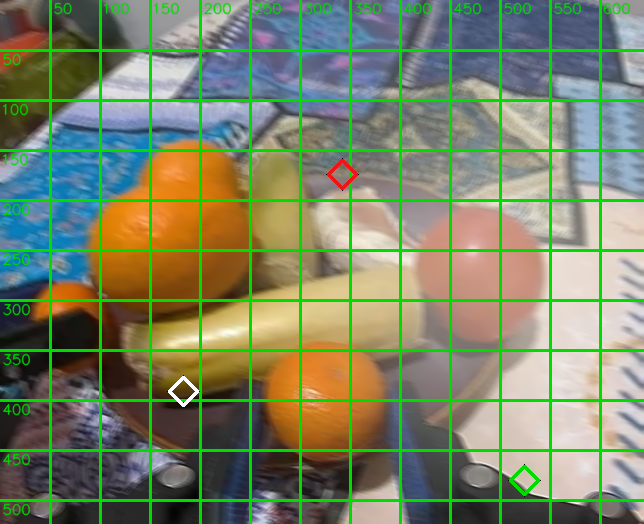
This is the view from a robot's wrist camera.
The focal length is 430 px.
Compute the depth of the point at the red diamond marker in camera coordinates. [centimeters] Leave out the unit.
26
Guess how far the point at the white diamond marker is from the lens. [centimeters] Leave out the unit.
14
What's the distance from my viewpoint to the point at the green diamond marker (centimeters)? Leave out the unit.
13
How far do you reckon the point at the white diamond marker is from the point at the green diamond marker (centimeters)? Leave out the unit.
13
